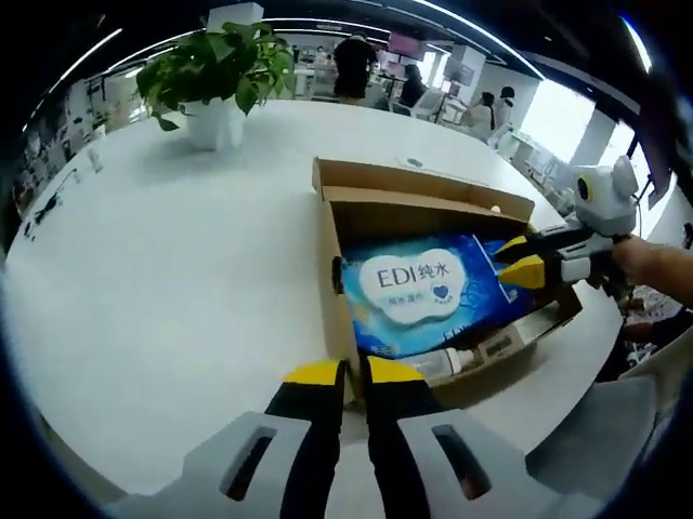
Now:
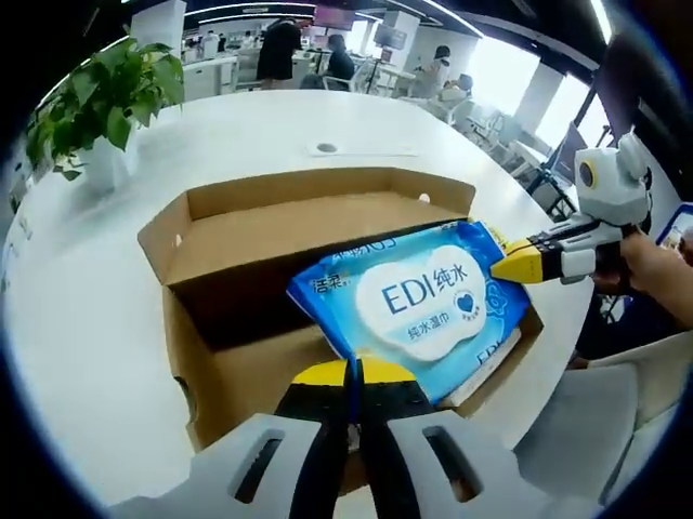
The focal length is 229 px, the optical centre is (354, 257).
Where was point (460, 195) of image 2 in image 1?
[523, 208]
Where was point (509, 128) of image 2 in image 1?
[563, 175]
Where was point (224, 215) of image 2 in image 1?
[343, 187]
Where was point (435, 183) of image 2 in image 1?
[506, 198]
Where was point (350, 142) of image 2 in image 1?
[432, 162]
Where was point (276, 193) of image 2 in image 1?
[386, 182]
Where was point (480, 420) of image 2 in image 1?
[527, 392]
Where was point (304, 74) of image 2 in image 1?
[377, 97]
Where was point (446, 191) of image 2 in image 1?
[513, 206]
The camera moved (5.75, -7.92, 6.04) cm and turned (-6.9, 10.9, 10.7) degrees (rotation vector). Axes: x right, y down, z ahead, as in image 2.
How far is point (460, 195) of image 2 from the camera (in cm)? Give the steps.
Same point in image 1: (523, 208)
Lens distortion: too large to triangulate
Depth by eye ≈ 24.6 cm
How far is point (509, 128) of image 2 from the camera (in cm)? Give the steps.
Same point in image 1: (563, 175)
Lens distortion: too large to triangulate
Depth by eye ≈ 258.4 cm
